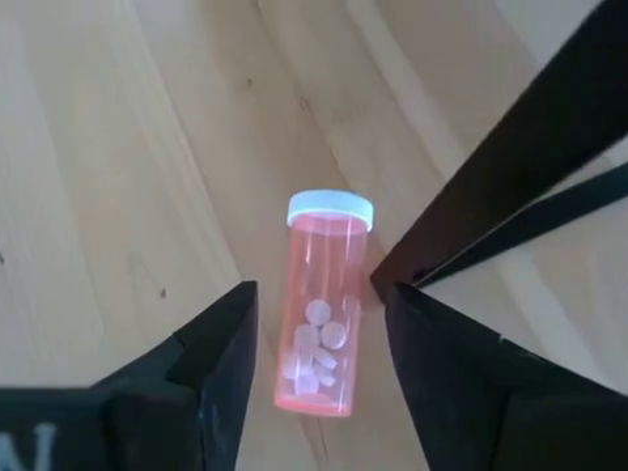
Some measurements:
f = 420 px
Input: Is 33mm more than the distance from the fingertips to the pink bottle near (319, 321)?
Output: yes
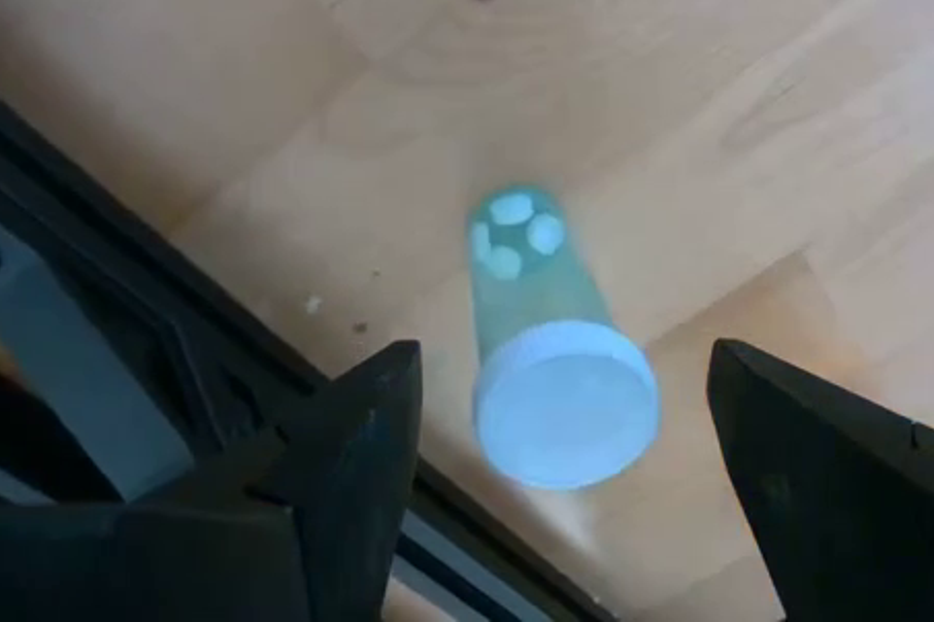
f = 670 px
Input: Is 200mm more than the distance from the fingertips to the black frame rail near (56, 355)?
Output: yes
